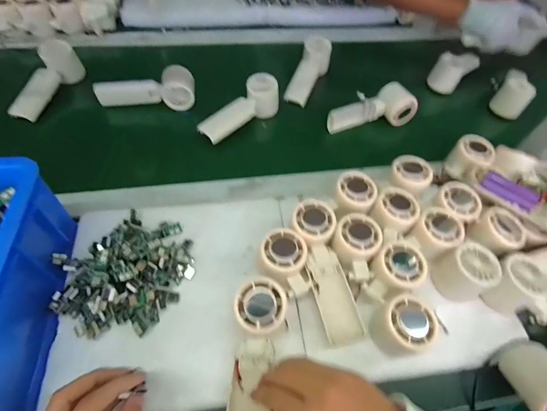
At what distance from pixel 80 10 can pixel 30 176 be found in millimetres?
545

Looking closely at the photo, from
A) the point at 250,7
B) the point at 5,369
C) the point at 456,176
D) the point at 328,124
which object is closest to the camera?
the point at 5,369

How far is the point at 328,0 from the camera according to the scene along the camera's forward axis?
0.747 metres

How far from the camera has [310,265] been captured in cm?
37.3

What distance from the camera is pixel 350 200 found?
0.397m

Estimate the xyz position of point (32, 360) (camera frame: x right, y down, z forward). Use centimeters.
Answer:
(-24.9, 16.0, 31.8)

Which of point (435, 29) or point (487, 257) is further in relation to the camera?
point (435, 29)

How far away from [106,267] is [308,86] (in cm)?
46.7

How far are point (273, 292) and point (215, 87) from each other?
0.655 metres

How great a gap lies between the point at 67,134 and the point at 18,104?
18.5cm

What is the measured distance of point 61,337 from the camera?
13.07 inches

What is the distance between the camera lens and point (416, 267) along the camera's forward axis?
0.350m

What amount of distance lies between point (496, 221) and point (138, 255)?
0.444 meters

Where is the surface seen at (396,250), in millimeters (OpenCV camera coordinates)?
(149, 54, 370)

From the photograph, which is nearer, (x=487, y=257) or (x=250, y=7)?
(x=487, y=257)

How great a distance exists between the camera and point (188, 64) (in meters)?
0.733

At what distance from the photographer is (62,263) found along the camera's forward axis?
0.355 meters

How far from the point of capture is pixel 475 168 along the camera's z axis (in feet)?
1.505

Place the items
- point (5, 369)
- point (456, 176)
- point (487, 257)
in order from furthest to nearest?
point (456, 176)
point (487, 257)
point (5, 369)

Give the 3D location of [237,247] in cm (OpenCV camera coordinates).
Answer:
(-4.8, 5.6, 41.4)

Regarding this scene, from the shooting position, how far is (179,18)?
0.699 meters

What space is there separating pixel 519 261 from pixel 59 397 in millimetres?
486

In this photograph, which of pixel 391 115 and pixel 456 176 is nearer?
pixel 456 176
